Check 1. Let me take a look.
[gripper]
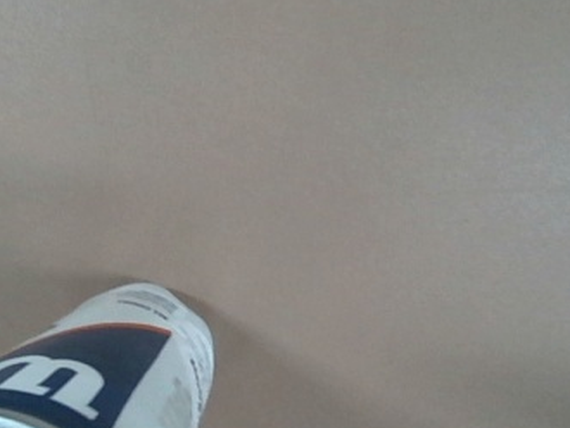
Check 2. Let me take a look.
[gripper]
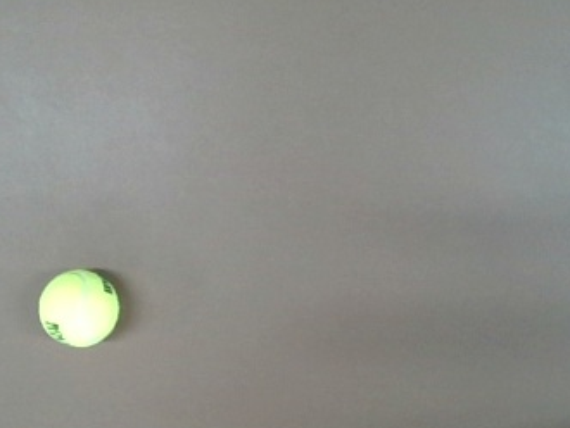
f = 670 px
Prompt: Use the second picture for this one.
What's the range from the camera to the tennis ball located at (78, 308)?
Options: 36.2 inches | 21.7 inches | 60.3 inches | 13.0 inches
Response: 21.7 inches

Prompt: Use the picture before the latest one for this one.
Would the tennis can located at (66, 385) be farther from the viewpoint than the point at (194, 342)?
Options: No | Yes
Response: No

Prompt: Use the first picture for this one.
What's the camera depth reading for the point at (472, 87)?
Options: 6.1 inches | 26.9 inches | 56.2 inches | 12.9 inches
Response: 12.9 inches

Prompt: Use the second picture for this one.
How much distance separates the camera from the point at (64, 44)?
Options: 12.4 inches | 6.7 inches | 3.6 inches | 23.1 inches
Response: 23.1 inches

